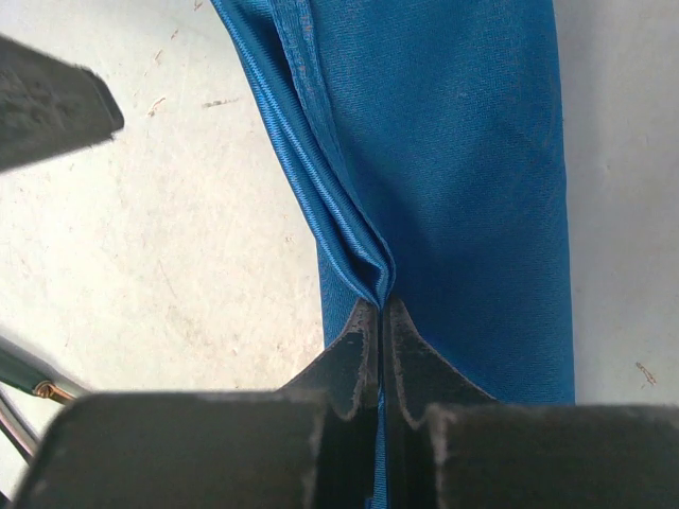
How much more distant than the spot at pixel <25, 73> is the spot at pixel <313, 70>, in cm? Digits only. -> 4.6
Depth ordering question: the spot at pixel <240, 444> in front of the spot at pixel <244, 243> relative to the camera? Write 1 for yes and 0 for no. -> 1
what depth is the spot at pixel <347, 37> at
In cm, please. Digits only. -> 13.3
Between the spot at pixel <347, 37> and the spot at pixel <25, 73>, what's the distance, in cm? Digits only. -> 8.1
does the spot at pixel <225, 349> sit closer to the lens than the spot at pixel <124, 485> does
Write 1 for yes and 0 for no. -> 0
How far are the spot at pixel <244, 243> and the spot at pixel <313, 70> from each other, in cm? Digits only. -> 7.6
